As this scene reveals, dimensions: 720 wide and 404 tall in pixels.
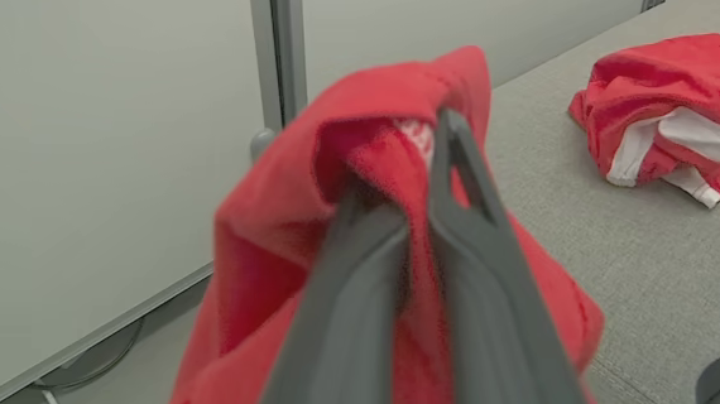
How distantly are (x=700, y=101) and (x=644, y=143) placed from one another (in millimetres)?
57

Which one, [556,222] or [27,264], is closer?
[556,222]

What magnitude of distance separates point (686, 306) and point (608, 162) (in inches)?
5.06

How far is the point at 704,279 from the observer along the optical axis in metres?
0.420

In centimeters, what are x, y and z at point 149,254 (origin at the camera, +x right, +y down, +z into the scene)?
(-25.0, 6.0, 80.0)

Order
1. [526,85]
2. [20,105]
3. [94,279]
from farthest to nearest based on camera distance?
[94,279] > [526,85] > [20,105]

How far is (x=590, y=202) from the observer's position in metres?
0.490

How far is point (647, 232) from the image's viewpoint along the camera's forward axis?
0.457 metres

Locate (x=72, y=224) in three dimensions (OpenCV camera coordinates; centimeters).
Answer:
(-30.4, 2.1, 71.0)

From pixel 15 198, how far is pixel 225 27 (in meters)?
0.273

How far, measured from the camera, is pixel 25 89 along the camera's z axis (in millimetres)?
605

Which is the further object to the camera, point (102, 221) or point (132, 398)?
point (132, 398)

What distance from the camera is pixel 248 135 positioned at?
81.2cm

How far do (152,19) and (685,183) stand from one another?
0.539 meters

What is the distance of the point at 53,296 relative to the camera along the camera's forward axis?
74.0 cm

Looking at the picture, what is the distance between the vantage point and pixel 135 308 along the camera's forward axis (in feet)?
2.727

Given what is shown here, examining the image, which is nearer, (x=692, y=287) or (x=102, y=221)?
(x=692, y=287)

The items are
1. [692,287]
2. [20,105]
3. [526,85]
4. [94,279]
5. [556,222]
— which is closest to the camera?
[692,287]

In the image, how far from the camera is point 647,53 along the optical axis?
49.9cm

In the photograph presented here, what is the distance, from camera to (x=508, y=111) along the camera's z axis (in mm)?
619

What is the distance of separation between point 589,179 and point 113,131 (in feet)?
1.608

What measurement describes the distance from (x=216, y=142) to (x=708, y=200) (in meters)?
0.557

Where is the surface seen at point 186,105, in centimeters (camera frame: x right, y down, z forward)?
(-19.7, -11.2, 72.9)
